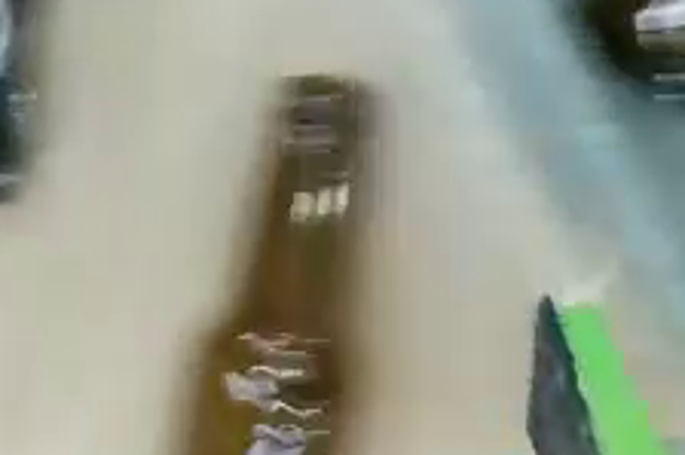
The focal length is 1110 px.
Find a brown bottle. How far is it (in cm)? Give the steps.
Location: (261, 395)
Edge pixels: (198, 365), (342, 393)
Size in pixels = √((342 - 198)² + (393 - 365)²) = 147 px
True size ≈ 4.3 cm
Depth = focal length × true size / size in pixels = 1110 × 4.3 / 147 = 32.5 cm
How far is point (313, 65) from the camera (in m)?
0.33
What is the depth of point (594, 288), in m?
0.31
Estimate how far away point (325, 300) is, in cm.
30.7
